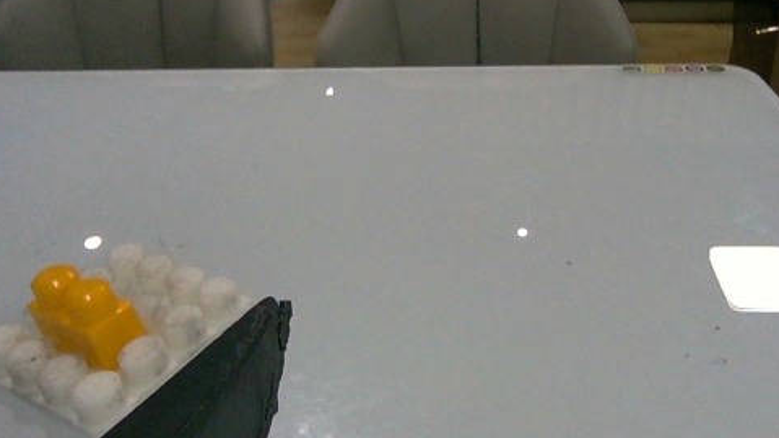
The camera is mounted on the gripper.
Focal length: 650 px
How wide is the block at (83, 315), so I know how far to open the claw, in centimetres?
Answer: 7.1 centimetres
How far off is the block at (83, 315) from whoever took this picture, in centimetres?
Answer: 38.7 centimetres
